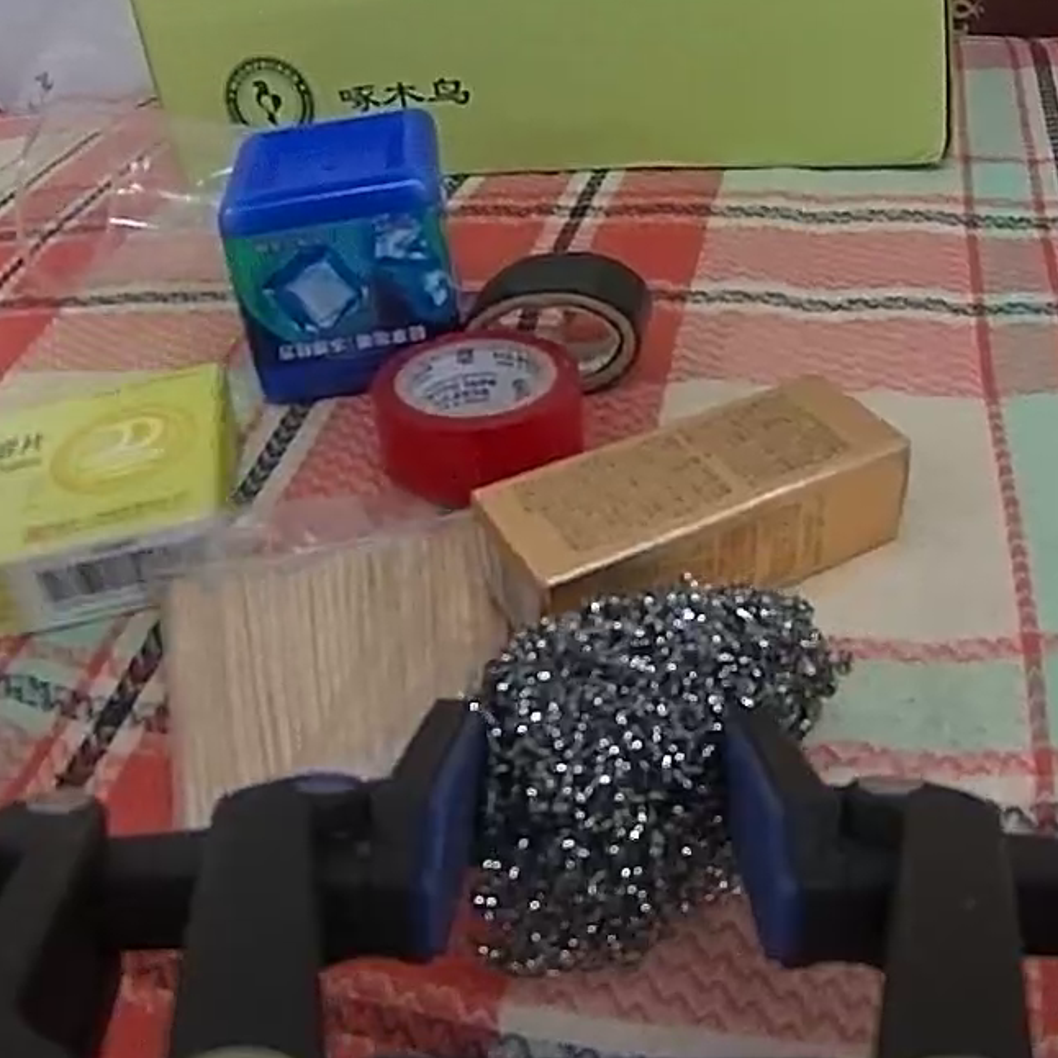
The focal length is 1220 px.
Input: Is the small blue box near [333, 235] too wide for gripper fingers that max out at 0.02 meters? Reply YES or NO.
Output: YES
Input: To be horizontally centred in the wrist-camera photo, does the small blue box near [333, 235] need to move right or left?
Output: Right
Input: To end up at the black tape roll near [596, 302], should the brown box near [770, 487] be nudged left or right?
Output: Left
